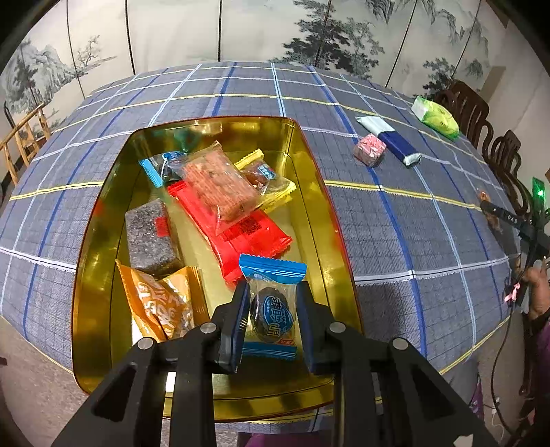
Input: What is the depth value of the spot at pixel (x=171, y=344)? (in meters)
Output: 0.069
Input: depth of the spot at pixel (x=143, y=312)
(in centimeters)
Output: 10.2
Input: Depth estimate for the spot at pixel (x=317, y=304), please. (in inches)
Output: 3.6
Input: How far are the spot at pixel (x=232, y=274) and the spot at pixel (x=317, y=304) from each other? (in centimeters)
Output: 7.5
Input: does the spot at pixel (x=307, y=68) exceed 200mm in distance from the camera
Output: Yep
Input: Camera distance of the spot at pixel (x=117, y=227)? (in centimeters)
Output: 15.1
